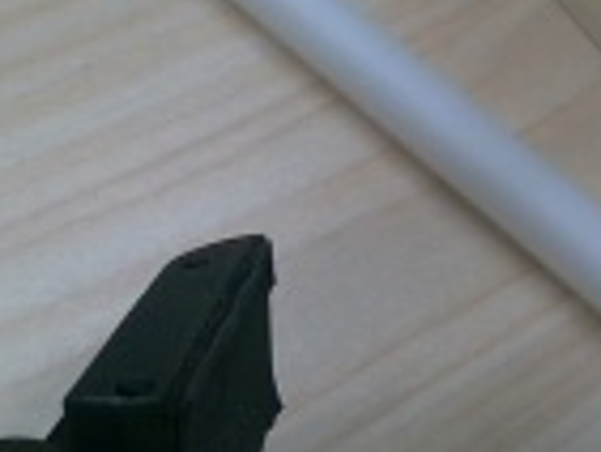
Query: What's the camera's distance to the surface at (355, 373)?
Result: 12.6 cm
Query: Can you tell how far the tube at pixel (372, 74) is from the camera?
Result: 14.2 cm
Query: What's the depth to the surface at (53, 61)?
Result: 14.9 cm
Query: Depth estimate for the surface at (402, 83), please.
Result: 14.1 cm
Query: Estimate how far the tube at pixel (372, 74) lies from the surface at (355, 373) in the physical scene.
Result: 4.6 cm
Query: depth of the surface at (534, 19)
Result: 15.9 cm
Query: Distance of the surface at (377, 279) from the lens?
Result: 13.3 cm
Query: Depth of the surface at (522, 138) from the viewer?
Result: 13.8 cm
